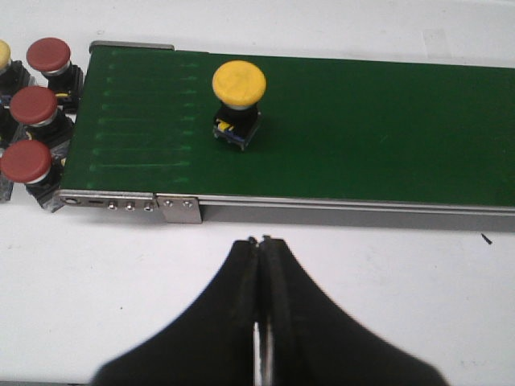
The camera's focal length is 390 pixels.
Where along the depth axis is the red button @ (49, 54), counting from the camera, in centimeters?
35.8

Let's figure out how wide the yellow button @ (238, 80) is. Use centimeters.
3.9

Of the yellow button @ (238, 80) and the green conveyor belt, which one is farther from the camera?
green conveyor belt

